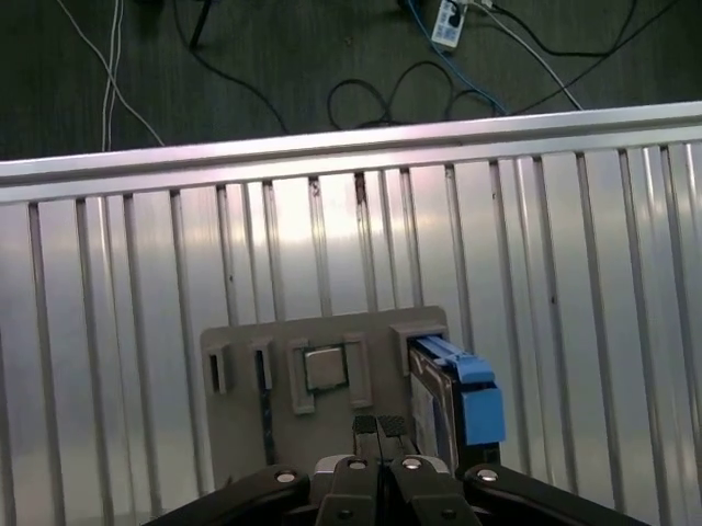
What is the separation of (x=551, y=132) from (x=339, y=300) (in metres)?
0.242

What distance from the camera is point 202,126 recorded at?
4.007ft

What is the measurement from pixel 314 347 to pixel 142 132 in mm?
1116

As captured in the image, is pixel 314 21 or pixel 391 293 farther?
pixel 314 21

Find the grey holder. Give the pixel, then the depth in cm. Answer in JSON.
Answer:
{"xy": [236, 439], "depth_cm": 36.0}

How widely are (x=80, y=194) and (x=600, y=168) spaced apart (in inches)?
18.00

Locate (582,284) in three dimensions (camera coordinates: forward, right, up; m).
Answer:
(0.385, 0.209, -0.015)

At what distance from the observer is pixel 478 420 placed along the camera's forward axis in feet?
0.708

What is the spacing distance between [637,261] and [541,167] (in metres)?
0.122

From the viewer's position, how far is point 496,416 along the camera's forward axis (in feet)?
0.711

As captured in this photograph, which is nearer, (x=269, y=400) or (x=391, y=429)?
(x=391, y=429)

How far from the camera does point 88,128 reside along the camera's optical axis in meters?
1.212

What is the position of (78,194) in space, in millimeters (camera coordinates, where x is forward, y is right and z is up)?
(369, -231, 63)

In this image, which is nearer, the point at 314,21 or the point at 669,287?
the point at 669,287

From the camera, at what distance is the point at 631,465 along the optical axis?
1.250ft

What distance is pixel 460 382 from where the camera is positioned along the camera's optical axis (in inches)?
8.61

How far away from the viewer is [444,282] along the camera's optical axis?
38.0 cm

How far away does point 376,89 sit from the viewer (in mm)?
1243
